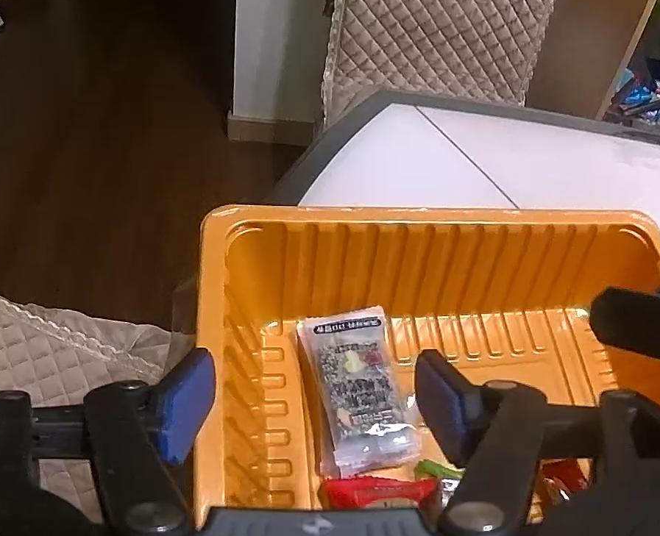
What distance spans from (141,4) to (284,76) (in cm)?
108.1

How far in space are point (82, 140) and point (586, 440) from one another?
64.34 inches

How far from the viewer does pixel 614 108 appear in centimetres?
98.5

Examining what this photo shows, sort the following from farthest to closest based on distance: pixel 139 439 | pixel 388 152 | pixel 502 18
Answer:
pixel 502 18 > pixel 388 152 > pixel 139 439

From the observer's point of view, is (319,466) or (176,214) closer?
(319,466)

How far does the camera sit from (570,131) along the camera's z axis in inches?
18.91

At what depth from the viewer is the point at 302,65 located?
136.1 centimetres

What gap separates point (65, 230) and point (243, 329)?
1179 millimetres

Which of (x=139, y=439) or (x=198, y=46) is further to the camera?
(x=198, y=46)

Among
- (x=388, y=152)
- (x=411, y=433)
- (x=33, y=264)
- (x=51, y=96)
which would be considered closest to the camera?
(x=411, y=433)

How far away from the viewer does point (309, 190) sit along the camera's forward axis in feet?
1.260

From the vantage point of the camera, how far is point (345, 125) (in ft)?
1.430

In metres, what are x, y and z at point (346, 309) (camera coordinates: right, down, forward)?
(0.009, 0.024, 0.313)

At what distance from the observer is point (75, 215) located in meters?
1.297

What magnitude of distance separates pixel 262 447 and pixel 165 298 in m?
0.994

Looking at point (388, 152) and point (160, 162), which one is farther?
point (160, 162)

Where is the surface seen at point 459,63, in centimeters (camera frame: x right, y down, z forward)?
(26.9, -41.6, 104.9)

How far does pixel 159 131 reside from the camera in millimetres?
1521

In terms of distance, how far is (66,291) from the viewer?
3.819 ft

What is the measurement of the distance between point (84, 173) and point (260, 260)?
1.306 meters

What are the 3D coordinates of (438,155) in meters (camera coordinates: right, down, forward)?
(0.087, -0.089, 0.427)

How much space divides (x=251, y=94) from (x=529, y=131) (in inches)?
43.65

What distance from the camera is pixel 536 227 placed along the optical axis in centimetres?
29.4
